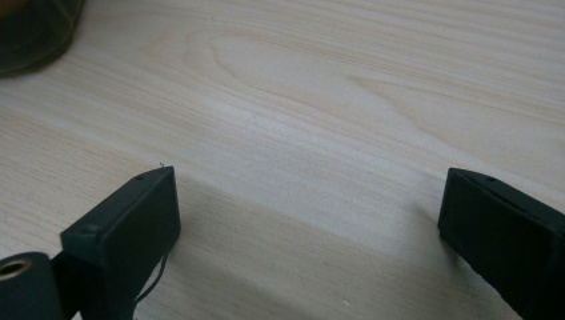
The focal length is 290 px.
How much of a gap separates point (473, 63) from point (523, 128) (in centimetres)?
3.8

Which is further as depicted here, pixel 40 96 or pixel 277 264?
pixel 40 96

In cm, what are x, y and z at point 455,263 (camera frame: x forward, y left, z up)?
(9.4, -5.7, -3.4)

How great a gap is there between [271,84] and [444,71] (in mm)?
80

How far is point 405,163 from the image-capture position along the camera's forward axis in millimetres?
111

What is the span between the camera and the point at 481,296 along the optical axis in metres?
0.090

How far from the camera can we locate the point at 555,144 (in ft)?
0.376

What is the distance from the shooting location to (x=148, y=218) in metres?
0.068

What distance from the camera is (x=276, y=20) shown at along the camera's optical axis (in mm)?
150

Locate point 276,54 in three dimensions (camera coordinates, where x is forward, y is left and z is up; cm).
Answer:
(13.8, 0.3, 5.1)

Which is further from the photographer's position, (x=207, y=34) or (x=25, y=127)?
(x=207, y=34)

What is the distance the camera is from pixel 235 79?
131 mm

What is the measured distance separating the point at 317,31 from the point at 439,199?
97 millimetres

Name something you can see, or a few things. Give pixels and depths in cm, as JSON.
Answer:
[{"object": "box", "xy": [33, 31], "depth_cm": 12.8}]

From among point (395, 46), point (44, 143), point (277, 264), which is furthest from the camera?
point (395, 46)

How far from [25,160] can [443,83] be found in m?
0.177

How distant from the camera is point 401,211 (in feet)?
0.336

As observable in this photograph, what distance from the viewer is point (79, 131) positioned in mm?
119
